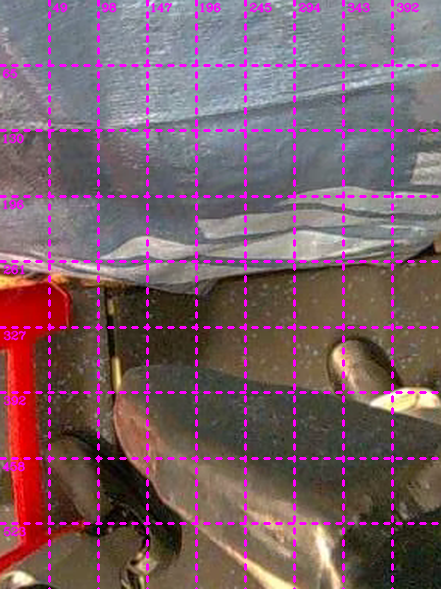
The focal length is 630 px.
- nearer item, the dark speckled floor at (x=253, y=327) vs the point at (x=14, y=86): The point at (x=14, y=86).
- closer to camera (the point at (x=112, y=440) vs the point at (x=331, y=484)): The point at (x=331, y=484).
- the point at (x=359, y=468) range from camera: 2.6in.
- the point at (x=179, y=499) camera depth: 2.9in.
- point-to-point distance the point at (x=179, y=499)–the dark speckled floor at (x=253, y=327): 27.6in.
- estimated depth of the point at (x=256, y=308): 30.4in.
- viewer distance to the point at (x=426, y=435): 2.9in.
